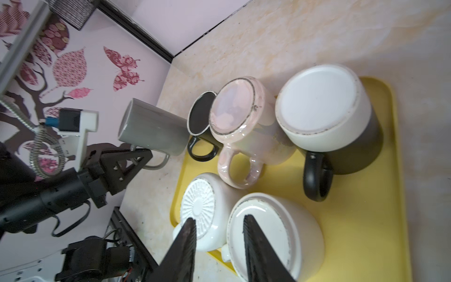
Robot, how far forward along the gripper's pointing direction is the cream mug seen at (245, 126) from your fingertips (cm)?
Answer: Around 9.3 centimetres to go.
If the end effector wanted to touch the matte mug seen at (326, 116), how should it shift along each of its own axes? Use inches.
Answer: Go 3.5 inches right, 1.6 inches up and 2.3 inches forward.
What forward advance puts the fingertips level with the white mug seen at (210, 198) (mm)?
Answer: 87 millimetres.
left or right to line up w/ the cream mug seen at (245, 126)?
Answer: Going by the photo, right.
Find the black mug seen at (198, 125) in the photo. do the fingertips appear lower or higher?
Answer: In the photo, the fingertips appear lower than the black mug seen at (198, 125).
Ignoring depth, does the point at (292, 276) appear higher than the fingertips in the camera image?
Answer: No.
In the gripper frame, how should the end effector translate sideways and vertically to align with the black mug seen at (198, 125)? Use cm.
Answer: The sideways and vertical offset from the gripper's axis to the black mug seen at (198, 125) is 3.2 centimetres left and 2.1 centimetres down.
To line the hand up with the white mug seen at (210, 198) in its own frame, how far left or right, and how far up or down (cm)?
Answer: The sideways and vertical offset from the gripper's axis to the white mug seen at (210, 198) is 0.9 centimetres left and 7.5 centimetres down.
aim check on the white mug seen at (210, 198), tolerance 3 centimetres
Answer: no
